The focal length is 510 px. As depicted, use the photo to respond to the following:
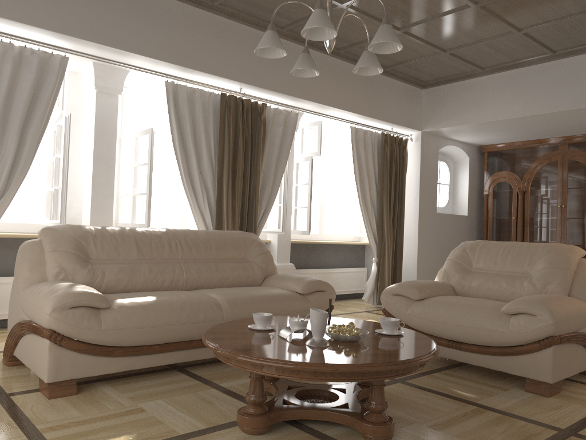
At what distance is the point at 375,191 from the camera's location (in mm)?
6345

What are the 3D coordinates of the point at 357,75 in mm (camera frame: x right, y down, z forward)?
(746, -1673, 5877)

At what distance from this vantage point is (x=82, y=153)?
15.5 ft

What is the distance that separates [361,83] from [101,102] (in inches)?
116

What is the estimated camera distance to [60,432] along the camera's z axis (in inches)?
86.6

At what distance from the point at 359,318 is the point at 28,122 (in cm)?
366

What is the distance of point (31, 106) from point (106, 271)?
1500mm

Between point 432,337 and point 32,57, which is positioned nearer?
point 432,337

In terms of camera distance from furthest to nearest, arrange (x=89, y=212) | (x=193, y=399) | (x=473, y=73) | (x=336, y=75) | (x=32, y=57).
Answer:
(x=473, y=73) → (x=336, y=75) → (x=89, y=212) → (x=32, y=57) → (x=193, y=399)

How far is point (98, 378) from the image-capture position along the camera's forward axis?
2980 millimetres

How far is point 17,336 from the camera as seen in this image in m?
2.99

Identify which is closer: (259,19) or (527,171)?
(259,19)

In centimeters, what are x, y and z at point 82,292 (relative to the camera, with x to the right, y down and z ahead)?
(-113, 39, 273)

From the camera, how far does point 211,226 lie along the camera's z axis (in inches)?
188

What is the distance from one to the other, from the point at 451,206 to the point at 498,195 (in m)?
0.67

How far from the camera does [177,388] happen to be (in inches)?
113

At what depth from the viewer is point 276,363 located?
6.64 feet

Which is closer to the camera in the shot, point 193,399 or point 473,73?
point 193,399

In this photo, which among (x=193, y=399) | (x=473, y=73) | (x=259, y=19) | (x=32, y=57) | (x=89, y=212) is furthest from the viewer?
(x=473, y=73)

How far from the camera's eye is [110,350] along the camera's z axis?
2.80 metres

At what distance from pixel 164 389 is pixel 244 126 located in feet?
9.37

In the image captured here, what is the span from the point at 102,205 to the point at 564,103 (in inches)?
188

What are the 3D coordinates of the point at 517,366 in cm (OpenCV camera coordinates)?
(137, 90, 311)
